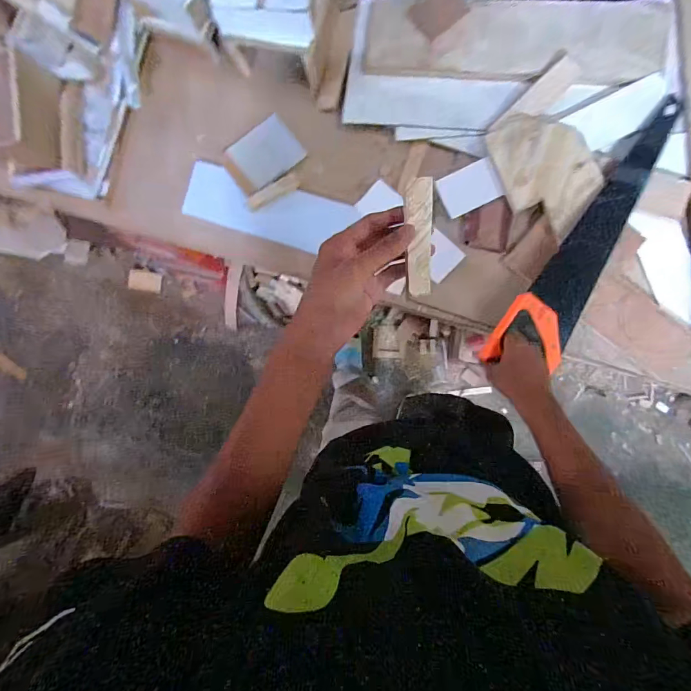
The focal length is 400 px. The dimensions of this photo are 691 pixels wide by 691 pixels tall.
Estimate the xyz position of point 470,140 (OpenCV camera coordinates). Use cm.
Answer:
(21.4, -35.2, 68.0)

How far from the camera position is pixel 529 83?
25.21 inches

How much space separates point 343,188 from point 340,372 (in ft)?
2.781

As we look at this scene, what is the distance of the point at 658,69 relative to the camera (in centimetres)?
61.5

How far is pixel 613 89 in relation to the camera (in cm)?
62.2

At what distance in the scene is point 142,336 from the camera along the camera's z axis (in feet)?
5.295

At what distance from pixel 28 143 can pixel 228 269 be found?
687 mm

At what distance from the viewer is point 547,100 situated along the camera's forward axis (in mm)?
637

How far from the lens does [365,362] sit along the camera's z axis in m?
1.497

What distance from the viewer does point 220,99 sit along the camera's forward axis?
29.02 inches

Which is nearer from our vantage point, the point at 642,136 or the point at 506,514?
the point at 506,514

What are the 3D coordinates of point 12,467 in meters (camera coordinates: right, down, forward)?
(-1.451, 0.532, 1.730)

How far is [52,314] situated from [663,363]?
1.994 metres

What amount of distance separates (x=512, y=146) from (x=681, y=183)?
10.53 inches

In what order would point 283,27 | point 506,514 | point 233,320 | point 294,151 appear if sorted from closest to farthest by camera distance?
point 506,514, point 283,27, point 294,151, point 233,320

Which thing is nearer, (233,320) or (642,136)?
(642,136)

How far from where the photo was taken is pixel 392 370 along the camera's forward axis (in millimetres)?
1505

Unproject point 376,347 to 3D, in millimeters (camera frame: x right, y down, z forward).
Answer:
(115, 8, 1495)

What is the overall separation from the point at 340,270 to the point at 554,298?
43.9 centimetres

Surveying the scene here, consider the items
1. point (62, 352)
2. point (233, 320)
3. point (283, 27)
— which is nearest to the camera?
point (283, 27)

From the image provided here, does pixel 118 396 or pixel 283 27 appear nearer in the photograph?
pixel 283 27

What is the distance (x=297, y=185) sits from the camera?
0.716m

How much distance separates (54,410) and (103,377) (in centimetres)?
34.0
